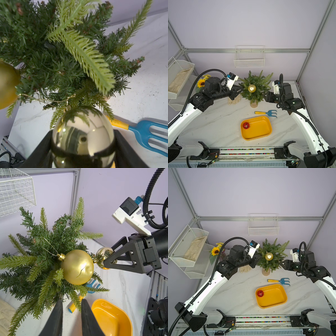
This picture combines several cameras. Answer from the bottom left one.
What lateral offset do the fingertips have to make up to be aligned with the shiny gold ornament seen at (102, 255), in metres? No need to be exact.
right 0.08
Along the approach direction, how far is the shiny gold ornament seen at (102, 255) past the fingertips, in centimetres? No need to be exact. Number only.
16
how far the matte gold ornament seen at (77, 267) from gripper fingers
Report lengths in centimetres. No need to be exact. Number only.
6
